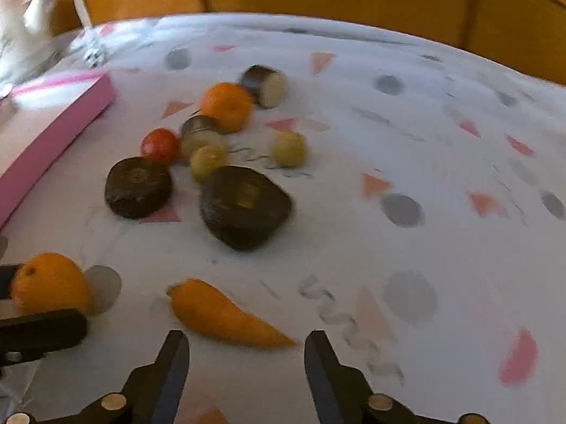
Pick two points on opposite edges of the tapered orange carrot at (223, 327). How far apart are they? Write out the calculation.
Actual span ≈ 1.8 cm
Edges: (215, 340), (238, 306)
Span in the image = √((238 − 215)² + (340 − 306)²) = 41 px
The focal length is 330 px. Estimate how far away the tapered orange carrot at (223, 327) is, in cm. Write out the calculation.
Depth = focal length × actual span ÷ span in the image = 330 × 1.8 ÷ 41 = 14.5 cm
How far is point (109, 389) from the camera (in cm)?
13.3
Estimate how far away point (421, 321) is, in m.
0.15
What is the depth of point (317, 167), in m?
0.22
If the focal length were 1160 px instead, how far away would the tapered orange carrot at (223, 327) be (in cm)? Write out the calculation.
Depth = focal length × actual span ÷ span in the image = 1160 × 1.8 ÷ 41 = 50.9 cm
